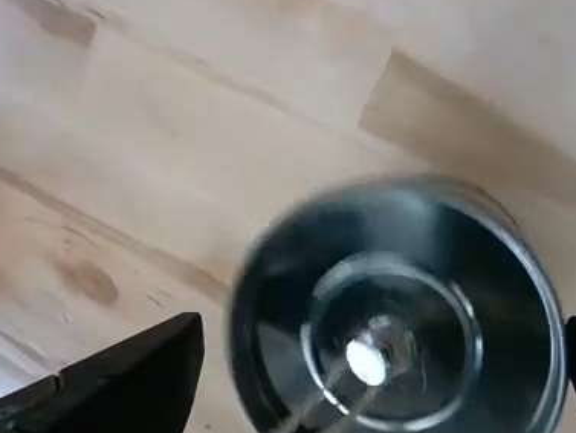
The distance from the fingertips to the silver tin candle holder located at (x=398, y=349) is 1.8 centimetres.
